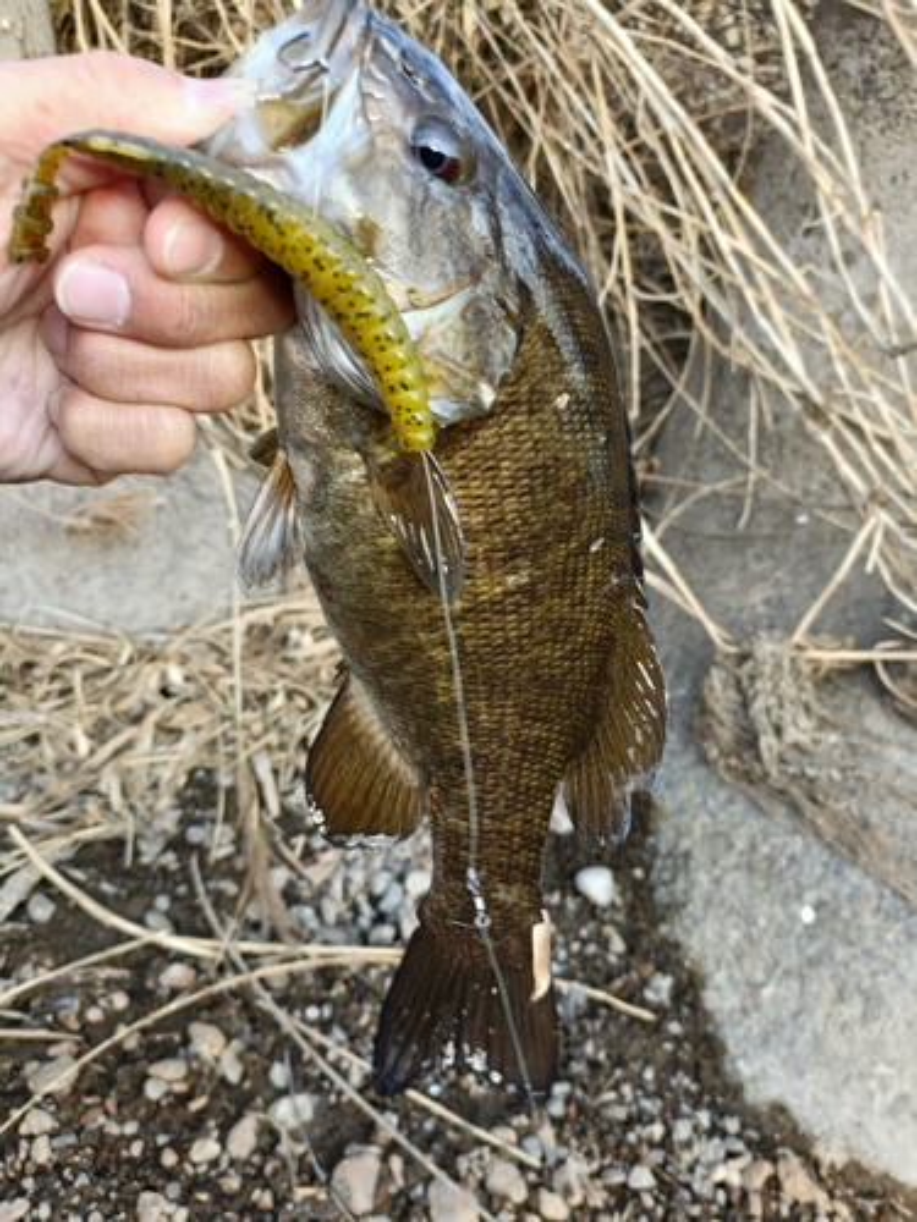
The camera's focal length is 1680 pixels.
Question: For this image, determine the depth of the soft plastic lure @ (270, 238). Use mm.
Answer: 366

